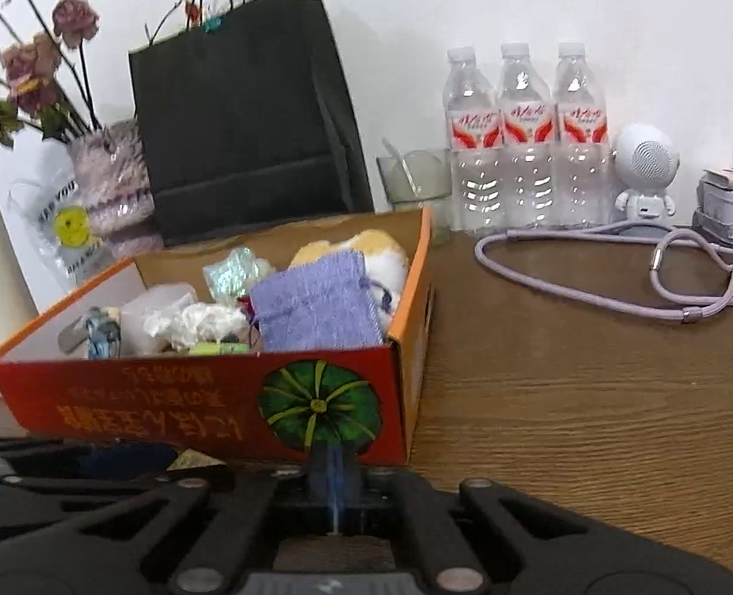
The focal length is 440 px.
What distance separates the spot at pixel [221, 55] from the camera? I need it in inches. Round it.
Approx. 17 inches
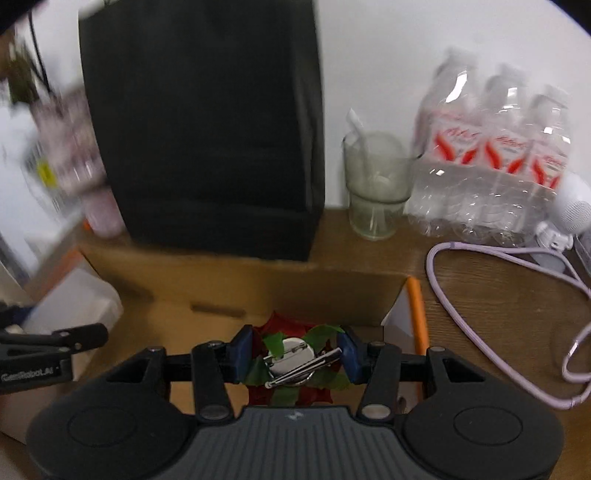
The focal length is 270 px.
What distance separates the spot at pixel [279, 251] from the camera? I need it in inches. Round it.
Approx. 11 inches
